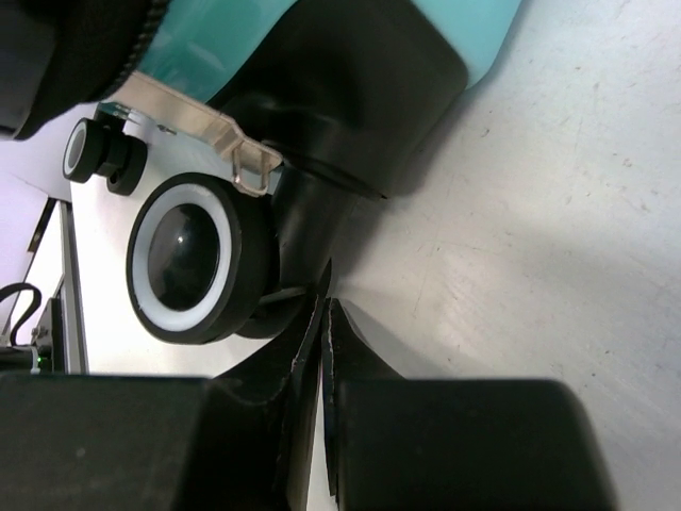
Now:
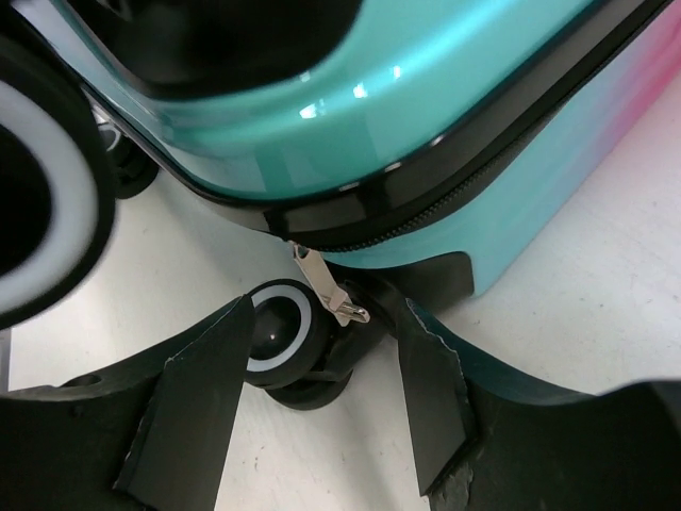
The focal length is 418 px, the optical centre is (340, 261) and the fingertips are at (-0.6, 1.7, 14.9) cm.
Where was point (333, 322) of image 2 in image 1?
[264, 205]
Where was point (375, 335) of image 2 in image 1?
[329, 207]
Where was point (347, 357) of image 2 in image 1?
[307, 255]
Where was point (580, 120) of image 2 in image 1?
out of view
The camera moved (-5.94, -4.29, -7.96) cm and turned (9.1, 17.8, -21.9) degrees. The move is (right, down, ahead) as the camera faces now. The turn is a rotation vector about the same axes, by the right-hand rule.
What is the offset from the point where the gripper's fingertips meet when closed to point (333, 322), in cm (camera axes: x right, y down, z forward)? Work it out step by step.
Match in image 1: (264, 205)
Lens distortion: small
Without the rotation = (264, 205) rotated by (-9.1, -17.8, 21.9) degrees = (140, 216)
Shift in x = 140 − 333 = -193 px
Pixels from centre = 140 − 340 = -200 px
Depth = (focal length × move right − pixels from centre × move ahead) ÷ shift = (418 × (-5.94) − (-200) × (-7.96)) ÷ (-193) = (-2482.92 − 1592) ÷ (-193) = -4074.92 ÷ (-193) = 21.1 cm
Right of the camera = (x − centre x) × depth ÷ focal length = (333 − 340) × 21.1 ÷ 418 = -0.4 cm
Down from the camera = (y − centre y) × depth ÷ focal length = (322 − 261) × 21.1 ÷ 418 = 3.1 cm
Offset = (right, down, depth) − fingertips = (-0.4, 3.1, 21.1) − (-0.6, 1.7, 14.9) = (0.2, 1.4, 6.2) cm
Between the fingers? no
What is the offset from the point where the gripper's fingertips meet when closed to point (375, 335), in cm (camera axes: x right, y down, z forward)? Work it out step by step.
Match in image 1: (329, 207)
Lens distortion: small
Without the rotation = (329, 207) rotated by (-9.1, -17.8, 21.9) degrees = (207, 246)
Shift in x = 207 − 375 = -168 px
Pixels from centre = 207 − 340 = -133 px
Depth = (focal length × move right − pixels from centre × move ahead) ÷ shift = (418 × (-5.94) − (-133) × (-7.96)) ÷ (-168) = (-2482.92 − 1058.68) ÷ (-168) = -3541.6 ÷ (-168) = 21.1 cm
Right of the camera = (x − centre x) × depth ÷ focal length = (375 − 340) × 21.1 ÷ 418 = 1.8 cm
Down from the camera = (y − centre y) × depth ÷ focal length = (335 − 261) × 21.1 ÷ 418 = 3.7 cm
Offset = (right, down, depth) − fingertips = (1.8, 3.7, 21.1) − (-0.6, 1.7, 14.9) = (2.4, 2.0, 6.2) cm
Between the fingers? no
